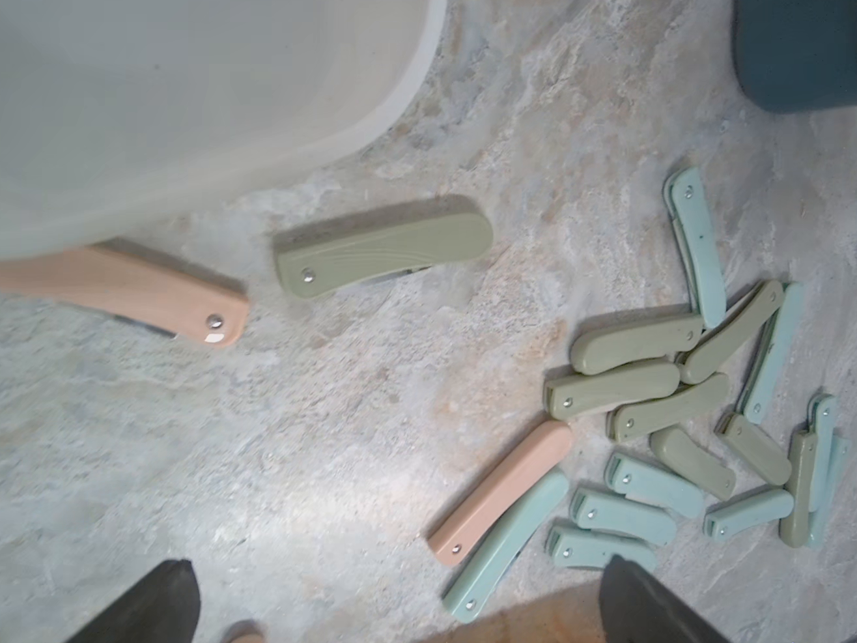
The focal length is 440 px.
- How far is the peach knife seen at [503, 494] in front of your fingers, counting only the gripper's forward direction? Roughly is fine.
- 4 in in the pointing direction.
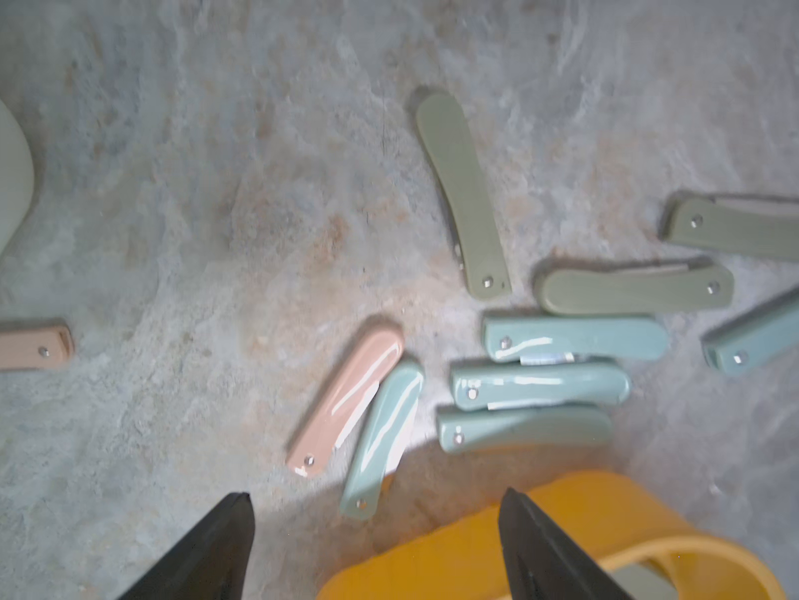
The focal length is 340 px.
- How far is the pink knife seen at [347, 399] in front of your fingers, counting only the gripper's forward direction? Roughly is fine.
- 3 in in the pointing direction.
